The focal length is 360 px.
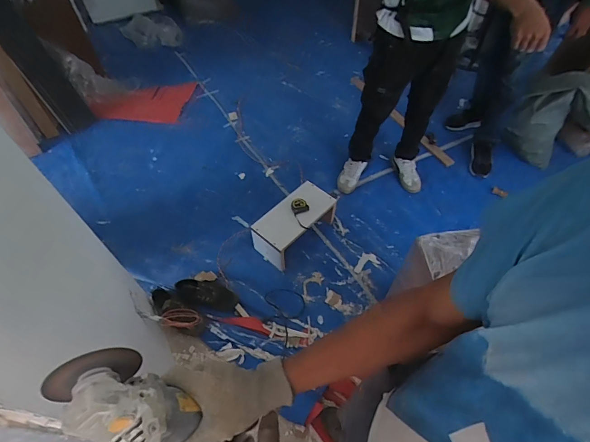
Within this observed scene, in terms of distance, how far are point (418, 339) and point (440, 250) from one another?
1.522 ft

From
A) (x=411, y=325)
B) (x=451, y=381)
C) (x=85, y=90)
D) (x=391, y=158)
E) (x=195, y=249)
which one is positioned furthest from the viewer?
(x=85, y=90)

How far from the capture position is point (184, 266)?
61.21 inches

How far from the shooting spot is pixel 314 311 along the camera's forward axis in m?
1.45

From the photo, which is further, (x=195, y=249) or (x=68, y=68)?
(x=68, y=68)

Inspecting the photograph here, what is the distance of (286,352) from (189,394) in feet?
3.18

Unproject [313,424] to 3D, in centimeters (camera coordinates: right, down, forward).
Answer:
(6.1, 68.0, 118.4)

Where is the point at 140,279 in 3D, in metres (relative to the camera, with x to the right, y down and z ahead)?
(-0.687, 0.260, 1.578)

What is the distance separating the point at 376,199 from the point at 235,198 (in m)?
0.71

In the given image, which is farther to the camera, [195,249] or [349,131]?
[349,131]

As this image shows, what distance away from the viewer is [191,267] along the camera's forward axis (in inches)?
61.06

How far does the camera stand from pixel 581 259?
21.4 centimetres

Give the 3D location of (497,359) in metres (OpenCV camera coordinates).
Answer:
(0.140, 0.095, 0.245)

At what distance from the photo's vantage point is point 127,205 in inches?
69.96

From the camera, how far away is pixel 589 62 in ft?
5.30

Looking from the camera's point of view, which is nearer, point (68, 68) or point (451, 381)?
point (451, 381)

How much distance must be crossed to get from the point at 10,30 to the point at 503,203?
2.54 meters

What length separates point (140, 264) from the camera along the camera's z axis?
5.355 ft

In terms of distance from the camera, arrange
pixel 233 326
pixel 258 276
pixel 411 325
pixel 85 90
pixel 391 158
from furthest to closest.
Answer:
pixel 85 90 → pixel 391 158 → pixel 258 276 → pixel 233 326 → pixel 411 325

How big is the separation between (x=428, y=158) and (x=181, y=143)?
1.35m

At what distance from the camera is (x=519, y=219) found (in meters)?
1.67

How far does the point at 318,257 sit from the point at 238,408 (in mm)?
1178

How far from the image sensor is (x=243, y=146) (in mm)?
1984
